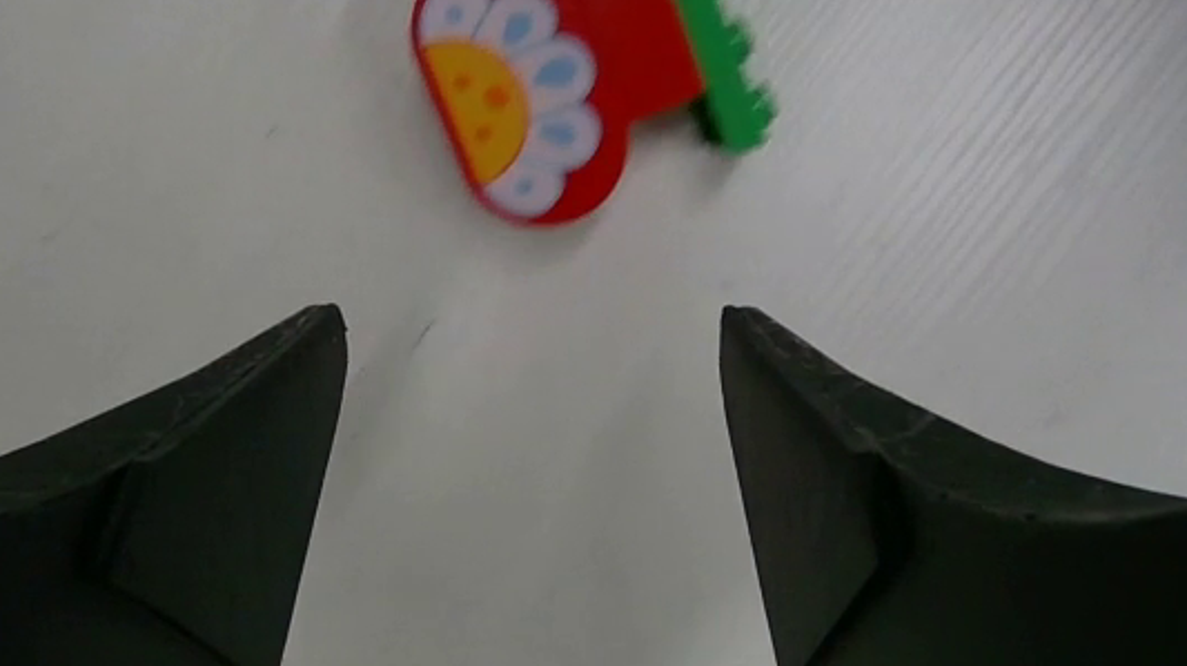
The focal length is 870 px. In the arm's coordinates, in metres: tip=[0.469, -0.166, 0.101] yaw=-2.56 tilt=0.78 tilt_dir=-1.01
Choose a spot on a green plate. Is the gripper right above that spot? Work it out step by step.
Green plate: at (702, 14)
Spot straight below the gripper: (533, 258)
Error right in the image ≈ 0.038 m
Error up in the image ≈ 0.058 m
Image right, in the arm's axes = (cos(yaw), sin(yaw)) = (cos(-2.56), sin(-2.56)) = (-0.836, -0.549)
Image up, in the arm's axes = (-sin(yaw), cos(yaw)) = (0.549, -0.836)
Move = error right × image right + error up × image up = 0.038 × (-0.836, -0.549) + 0.058 × (0.549, -0.836) = (0.000, -0.069) m
Target = tip + move = (0.469, -0.166) + (0.000, -0.069) = (0.469, -0.235) m
Length of the move = √(0.000² + (-0.069)²) = 0.069 m
Lined up (within 0.02 m)? 0.069 ≥ 0.02, so no
